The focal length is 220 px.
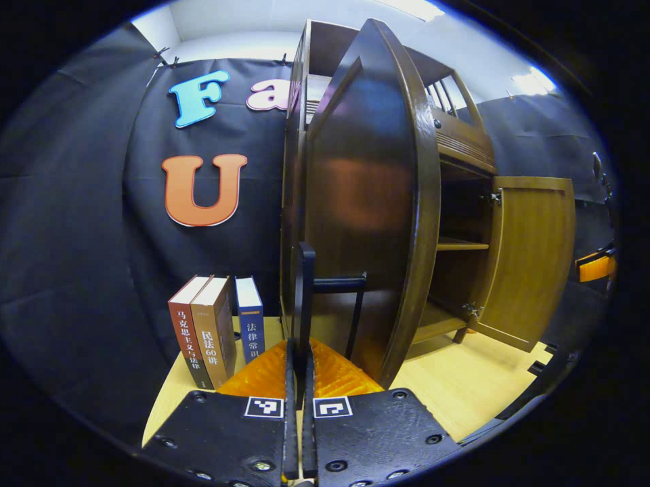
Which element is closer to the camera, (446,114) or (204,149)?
(446,114)

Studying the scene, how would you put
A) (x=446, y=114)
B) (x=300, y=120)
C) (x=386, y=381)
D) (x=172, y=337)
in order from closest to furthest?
1. (x=386, y=381)
2. (x=300, y=120)
3. (x=446, y=114)
4. (x=172, y=337)

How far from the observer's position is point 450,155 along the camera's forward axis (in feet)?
1.22

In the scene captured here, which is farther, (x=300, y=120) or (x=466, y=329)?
(x=466, y=329)

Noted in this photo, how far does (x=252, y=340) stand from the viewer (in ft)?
1.04

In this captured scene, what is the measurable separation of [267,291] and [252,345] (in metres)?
0.46

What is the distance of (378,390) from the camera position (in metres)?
0.07

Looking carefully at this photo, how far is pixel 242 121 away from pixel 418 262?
2.729 feet

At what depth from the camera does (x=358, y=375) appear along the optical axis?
0.09m

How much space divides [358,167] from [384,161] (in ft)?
0.12

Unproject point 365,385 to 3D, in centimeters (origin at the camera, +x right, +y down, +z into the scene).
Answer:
(2.1, 7.4, 8.0)

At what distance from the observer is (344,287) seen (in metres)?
0.14

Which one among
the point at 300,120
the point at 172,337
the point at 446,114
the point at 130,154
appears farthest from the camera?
the point at 172,337

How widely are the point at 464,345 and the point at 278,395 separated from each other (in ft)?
2.40

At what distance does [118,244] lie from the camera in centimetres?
46.5

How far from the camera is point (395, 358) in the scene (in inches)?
4.10

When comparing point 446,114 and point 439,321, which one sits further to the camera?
point 439,321

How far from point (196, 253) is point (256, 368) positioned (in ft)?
2.31

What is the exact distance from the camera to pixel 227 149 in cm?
64.5

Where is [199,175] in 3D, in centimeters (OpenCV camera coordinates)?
(-42.6, -27.2, 62.3)

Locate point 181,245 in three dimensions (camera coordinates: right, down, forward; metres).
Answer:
(-0.499, 0.005, 0.635)

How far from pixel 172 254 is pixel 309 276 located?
0.74m

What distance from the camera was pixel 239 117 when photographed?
0.63 m
